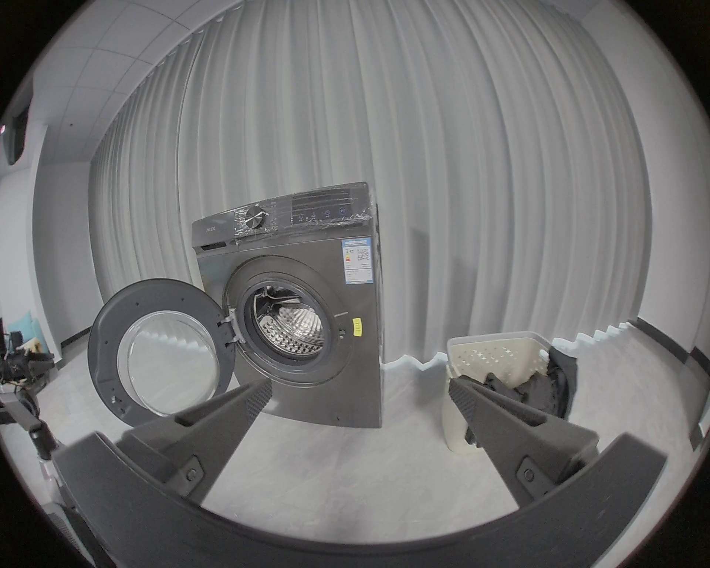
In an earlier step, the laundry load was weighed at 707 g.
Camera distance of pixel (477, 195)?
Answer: 27.4 in.
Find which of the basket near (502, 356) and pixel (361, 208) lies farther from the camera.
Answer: The basket near (502, 356).
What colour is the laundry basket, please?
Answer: The laundry basket is cream or off-white.
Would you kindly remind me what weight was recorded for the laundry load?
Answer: The laundry load was recorded at 707 g.
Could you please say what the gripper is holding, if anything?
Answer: The gripper isn't holding anything.
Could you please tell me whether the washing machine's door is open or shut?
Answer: It is open.
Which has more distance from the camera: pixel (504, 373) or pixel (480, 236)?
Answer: Pixel (480, 236).
